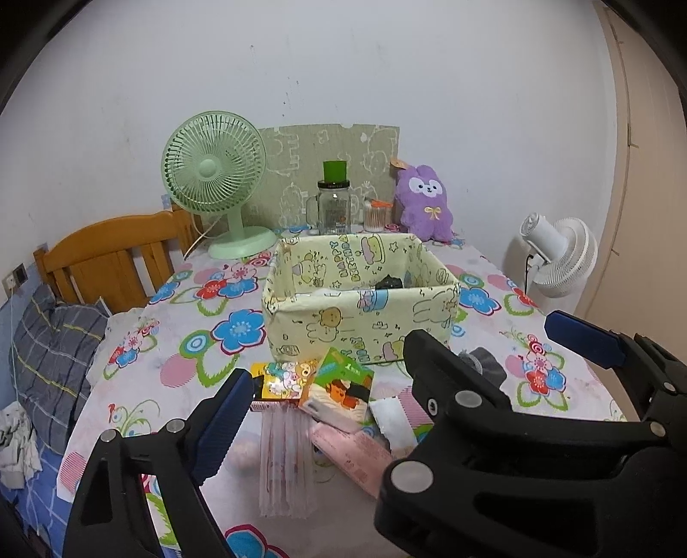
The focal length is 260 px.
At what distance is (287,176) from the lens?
63.4 cm

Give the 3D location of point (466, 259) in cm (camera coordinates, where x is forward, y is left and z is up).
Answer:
(53.5, -26.3, 9.0)

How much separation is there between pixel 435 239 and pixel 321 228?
27.7 cm

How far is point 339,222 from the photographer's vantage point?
567mm

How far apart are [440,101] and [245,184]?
0.566m

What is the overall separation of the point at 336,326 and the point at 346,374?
4.5 centimetres

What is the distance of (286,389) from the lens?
238mm

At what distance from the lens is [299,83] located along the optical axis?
19.40 inches

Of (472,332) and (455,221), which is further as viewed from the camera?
(455,221)

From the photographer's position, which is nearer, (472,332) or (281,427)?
(281,427)

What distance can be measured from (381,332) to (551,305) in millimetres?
1210

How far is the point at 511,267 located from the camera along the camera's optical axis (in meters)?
0.867

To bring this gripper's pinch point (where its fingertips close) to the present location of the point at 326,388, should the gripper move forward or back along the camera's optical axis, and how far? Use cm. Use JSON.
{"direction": "forward", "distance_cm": 8.6}

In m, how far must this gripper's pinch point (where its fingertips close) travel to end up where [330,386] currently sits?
0.099

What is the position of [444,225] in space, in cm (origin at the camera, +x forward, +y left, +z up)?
(59.8, -24.0, 18.4)

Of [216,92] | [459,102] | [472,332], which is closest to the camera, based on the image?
[472,332]

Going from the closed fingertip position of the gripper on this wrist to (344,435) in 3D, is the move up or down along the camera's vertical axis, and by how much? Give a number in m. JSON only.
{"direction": "down", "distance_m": 0.082}

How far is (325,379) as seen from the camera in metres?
0.224

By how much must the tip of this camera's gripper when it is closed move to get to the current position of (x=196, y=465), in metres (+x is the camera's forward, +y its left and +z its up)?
(-0.071, 0.046, -0.016)

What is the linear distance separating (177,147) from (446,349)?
0.538 m

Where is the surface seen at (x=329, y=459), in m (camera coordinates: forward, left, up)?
(0.199, 0.015, -0.138)

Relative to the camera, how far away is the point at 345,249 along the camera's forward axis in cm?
36.6

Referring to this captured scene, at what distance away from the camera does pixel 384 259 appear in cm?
37.9

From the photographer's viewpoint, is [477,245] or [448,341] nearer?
[448,341]

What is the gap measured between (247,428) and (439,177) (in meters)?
0.749

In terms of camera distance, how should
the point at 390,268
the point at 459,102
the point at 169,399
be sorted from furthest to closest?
1. the point at 459,102
2. the point at 390,268
3. the point at 169,399

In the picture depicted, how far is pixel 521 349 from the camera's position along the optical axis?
299mm
